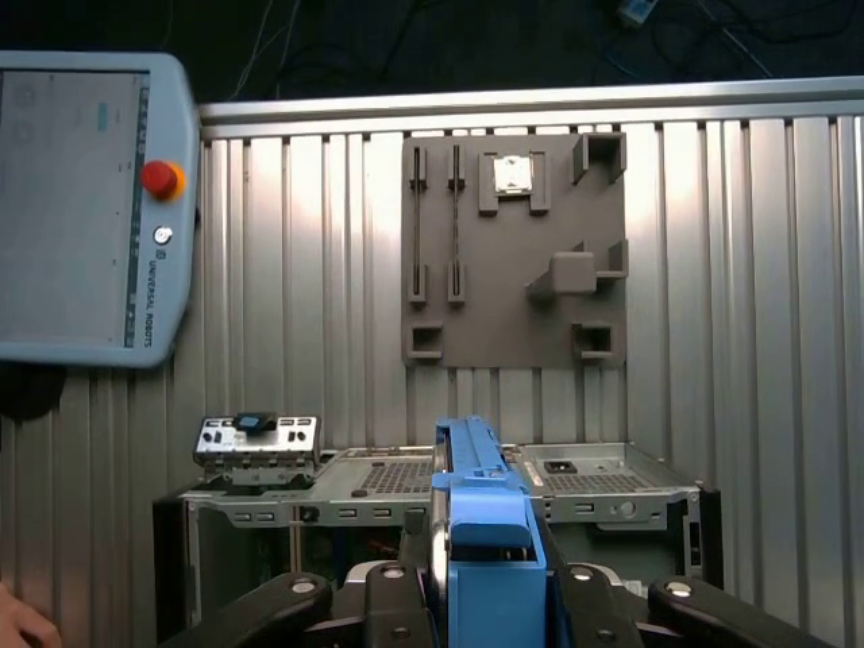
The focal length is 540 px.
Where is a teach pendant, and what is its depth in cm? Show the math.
Position in the image: (83, 201)
Opposite edges: (99, 53), (99, 366)
Size in the image = 366 - 53 = 313 px
True size ≈ 29.7 cm
Distance from the camera = focal length × true size / size in the image = 540 × 29.7 / 313 = 51.2 cm
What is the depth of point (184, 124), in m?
0.50
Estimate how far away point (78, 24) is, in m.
1.43
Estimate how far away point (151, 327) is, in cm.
49.0
